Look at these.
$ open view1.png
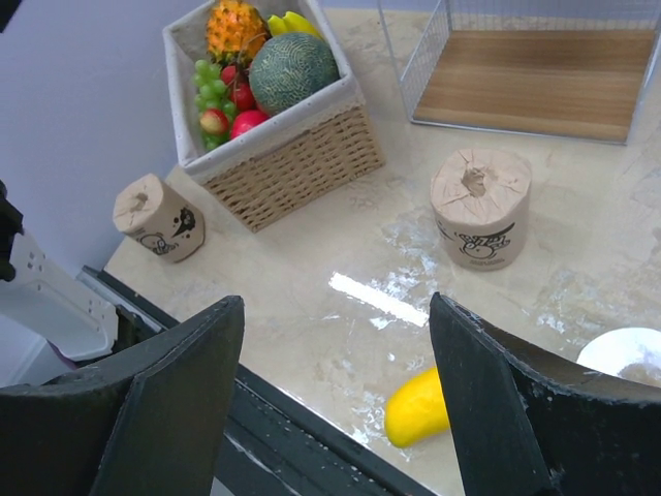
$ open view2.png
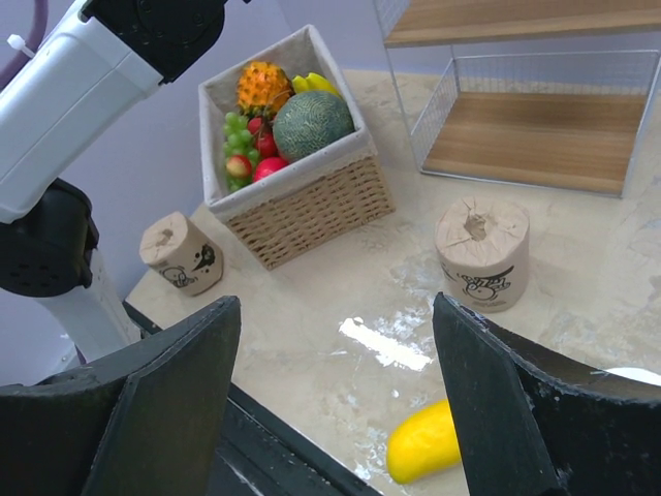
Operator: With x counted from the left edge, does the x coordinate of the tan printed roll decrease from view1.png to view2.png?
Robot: Yes
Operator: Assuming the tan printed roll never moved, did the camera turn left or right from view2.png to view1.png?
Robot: Left
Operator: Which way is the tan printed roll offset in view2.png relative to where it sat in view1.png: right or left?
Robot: Left
